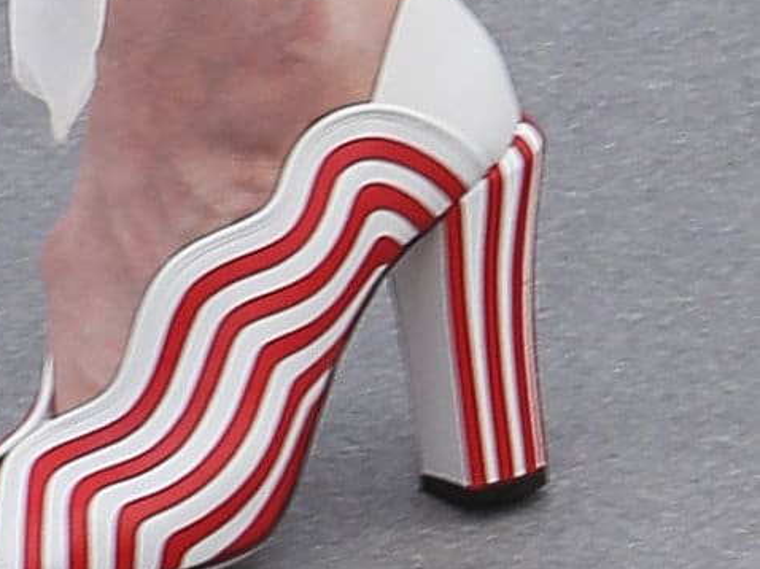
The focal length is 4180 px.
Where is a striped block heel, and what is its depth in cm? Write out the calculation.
Pixel: (477, 337)
Opposite edges: (468, 506), (525, 121)
Size in pixels = √((525 - 468)² + (506 - 121)²) = 389 px
Real size ≈ 11.0 cm
Distance = focal length × real size / size in pixels = 4180 × 11.0 / 389 = 118.2 cm
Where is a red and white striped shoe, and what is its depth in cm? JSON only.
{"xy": [293, 332], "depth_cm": 115.0}
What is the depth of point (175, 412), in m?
1.154
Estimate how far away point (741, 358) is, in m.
1.268
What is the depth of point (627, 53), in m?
1.478
